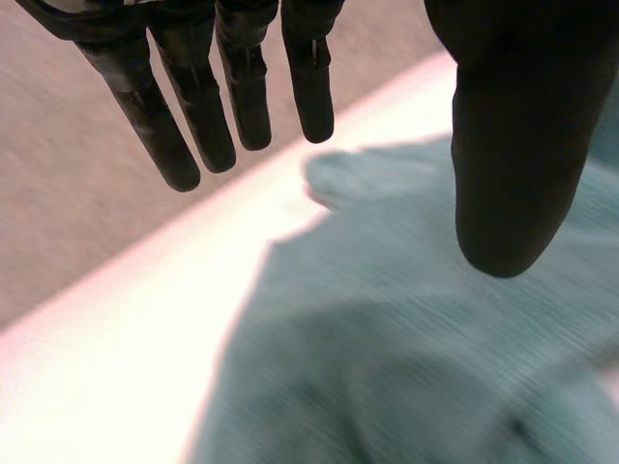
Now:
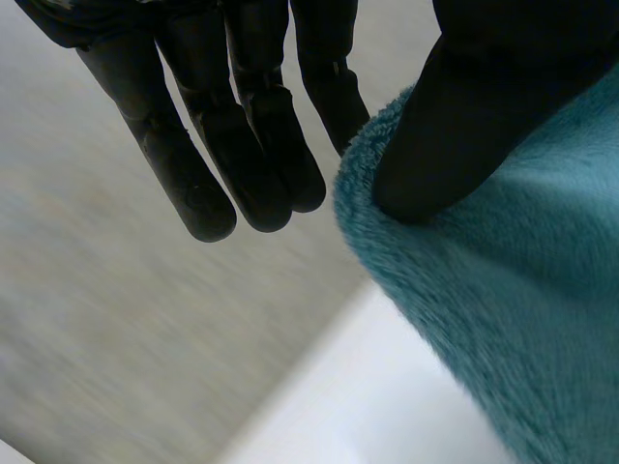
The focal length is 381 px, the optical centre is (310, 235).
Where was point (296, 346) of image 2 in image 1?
[124, 246]
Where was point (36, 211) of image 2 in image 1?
out of view
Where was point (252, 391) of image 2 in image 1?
[73, 274]
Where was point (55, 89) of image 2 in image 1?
out of view
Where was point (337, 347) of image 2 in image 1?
[156, 253]
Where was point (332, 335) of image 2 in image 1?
[156, 243]
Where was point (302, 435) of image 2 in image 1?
[99, 311]
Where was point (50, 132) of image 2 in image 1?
out of view
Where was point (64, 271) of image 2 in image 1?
out of view
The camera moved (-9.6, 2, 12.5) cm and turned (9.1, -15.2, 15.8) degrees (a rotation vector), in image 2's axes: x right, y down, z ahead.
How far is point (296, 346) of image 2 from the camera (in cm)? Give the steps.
Match in image 1: (124, 246)
Lens distortion: small
With the camera's turn undone = (124, 246) rotated by (-9.1, 15.2, -15.8) degrees = (250, 338)
Disparity in x = 250 - 296 = -46 px
Pixels from centre = 250 - 310 = -60 px
Depth = (focal length * move right - pixels from centre * move ahead) / disparity = (381 * (-9.6) - (-60) * 12.5) / (-46) = (-3657.6 - (-750)) / (-46) = -2907.6 / (-46) = 63.2 cm
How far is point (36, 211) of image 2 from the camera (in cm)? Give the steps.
Match in image 1: out of view, so can't triangulate
Estimated depth ≈ 53.5 cm
